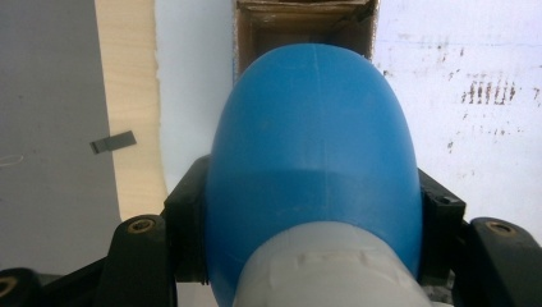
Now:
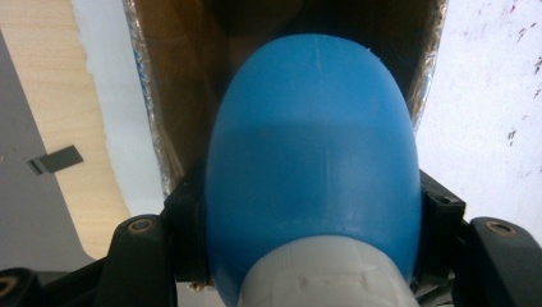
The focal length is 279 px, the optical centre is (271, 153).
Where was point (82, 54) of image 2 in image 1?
[153, 65]
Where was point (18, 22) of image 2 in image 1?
[114, 42]
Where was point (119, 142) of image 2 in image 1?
[168, 130]
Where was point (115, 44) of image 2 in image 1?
[179, 60]
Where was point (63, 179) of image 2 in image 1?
[117, 157]
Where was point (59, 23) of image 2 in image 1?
[142, 44]
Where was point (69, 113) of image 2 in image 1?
[134, 106]
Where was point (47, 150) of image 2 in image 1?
[111, 133]
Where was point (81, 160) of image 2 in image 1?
[134, 143]
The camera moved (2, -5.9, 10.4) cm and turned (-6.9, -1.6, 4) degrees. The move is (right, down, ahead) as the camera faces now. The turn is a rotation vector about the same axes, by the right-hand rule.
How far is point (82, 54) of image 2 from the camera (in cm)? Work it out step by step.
Same point in image 1: (153, 65)
Lens distortion: small
With the camera's turn undone = (153, 65) rotated by (6.9, 1.6, -4) degrees = (150, 36)
Shift in x = 150 - 82 = 68 px
Pixels from centre = 150 - 271 = -121 px
Depth = (focal length × move right - pixels from centre × move ahead) / shift = (279 × 2 - (-121) × 10.4) / 68 = (558 - (-1258.4)) / 68 = 1816.4 / 68 = 26.7 cm
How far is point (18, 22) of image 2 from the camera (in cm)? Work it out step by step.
Same point in image 1: (114, 42)
Lens distortion: small
With the camera's turn undone = (114, 42) rotated by (6.9, 1.6, -4) degrees = (107, 15)
Shift in x = 107 - 18 = 89 px
Pixels from centre = 107 - 271 = -164 px
Depth = (focal length × move right - pixels from centre × move ahead) / shift = (279 × 2 - (-164) × 10.4) / 89 = (558 - (-1705.6)) / 89 = 2263.6 / 89 = 25.4 cm
